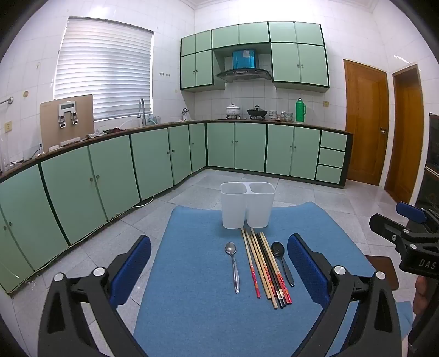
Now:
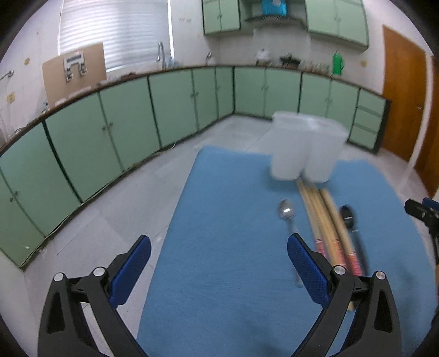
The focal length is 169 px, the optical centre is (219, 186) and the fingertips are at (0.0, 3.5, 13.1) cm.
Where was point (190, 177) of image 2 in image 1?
[166, 231]
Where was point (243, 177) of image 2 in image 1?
[203, 229]
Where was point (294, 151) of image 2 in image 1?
[234, 209]
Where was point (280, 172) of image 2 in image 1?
[227, 224]
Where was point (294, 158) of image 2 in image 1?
[236, 214]
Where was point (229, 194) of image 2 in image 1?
[193, 240]
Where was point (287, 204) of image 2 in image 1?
[229, 245]
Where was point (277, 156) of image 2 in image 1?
[224, 213]
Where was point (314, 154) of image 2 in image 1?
[252, 209]
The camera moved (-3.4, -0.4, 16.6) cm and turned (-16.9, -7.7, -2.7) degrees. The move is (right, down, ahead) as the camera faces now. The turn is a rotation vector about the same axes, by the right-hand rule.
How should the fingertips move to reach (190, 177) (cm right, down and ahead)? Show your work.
Match in image 1: (166, 231)
Lens distortion: small
Corrected for the turn = (166, 231) rotated by (16.9, 7.7, 2.7) degrees = (191, 178)
Parallax in x = 191 - 190 = 1 px, too small to triangulate
Estimated depth ≈ 37.0 cm
Right of the camera = (x - centre x) * depth / focal length = (190 - 219) * 37.0 / 169 = -6.3 cm
Down from the camera = (y - centre y) * depth / focal length = (177 - 186) * 37.0 / 169 = -2.0 cm
Offset = (right, down, depth) - fingertips = (-6.3, -2.0, 37.0) - (0.0, 3.5, 13.1) = (-6.3, -5.5, 23.9) cm
Between the fingers? no
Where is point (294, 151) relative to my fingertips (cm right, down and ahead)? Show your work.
Match in image 1: (234, 209)
Lens distortion: too large to triangulate
Estimated depth ≈ 27.5 cm
Right of the camera ≈ 13.5 cm
Down from the camera ≈ -6.3 cm
Offset = (right, down, depth) - fingertips = (13.5, -6.3, 27.5) - (0.0, 3.5, 13.1) = (13.5, -9.8, 14.4) cm
Between the fingers? no
